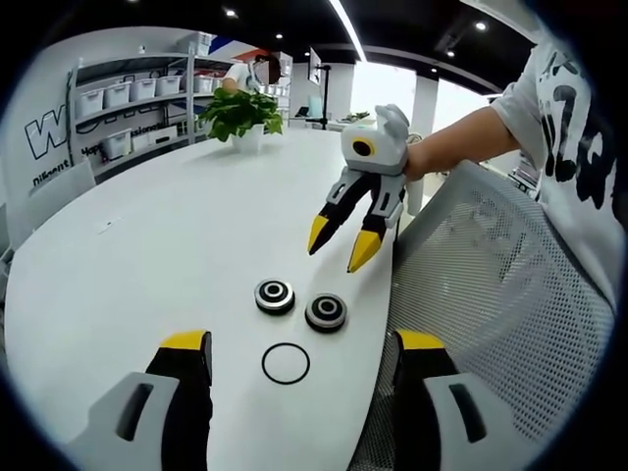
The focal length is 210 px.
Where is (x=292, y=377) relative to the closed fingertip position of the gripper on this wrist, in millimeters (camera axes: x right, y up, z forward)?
(-19, -67, 42)

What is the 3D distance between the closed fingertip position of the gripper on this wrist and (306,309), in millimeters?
91

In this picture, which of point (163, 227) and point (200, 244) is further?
point (163, 227)

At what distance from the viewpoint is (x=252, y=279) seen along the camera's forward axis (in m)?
0.253

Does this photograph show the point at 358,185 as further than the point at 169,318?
Yes

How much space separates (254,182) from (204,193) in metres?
0.136

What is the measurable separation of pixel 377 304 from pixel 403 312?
1.83 inches

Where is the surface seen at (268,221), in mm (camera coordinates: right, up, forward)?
(-75, 32, 367)

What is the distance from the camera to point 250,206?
1.341 feet

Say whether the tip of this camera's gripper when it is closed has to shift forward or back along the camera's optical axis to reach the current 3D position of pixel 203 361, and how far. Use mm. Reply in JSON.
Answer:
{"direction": "back", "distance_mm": 40}

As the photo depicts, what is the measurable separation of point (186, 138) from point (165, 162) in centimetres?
172.4

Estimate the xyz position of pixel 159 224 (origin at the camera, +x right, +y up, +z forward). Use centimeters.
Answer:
(-30.8, 3.0, 34.3)

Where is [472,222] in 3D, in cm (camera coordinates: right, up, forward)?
(20.4, 2.1, 20.3)

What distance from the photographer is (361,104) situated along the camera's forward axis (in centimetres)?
437.2

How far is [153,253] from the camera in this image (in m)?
0.272

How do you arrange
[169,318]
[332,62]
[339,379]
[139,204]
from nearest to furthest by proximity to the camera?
[339,379]
[169,318]
[139,204]
[332,62]

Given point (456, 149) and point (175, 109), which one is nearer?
point (456, 149)

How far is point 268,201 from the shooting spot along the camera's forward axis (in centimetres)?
43.2

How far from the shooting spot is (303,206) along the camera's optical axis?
1.374 ft

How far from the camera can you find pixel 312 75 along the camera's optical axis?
156.6cm

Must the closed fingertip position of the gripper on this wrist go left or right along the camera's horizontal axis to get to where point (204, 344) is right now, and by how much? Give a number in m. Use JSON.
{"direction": "left", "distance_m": 0.057}

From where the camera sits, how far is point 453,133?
9.39 inches

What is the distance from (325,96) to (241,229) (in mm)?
2089

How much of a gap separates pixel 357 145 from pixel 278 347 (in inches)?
9.17

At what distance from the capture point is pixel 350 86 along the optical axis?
4.235 metres

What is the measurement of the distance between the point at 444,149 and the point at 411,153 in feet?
0.203

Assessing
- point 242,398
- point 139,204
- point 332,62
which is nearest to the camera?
point 242,398
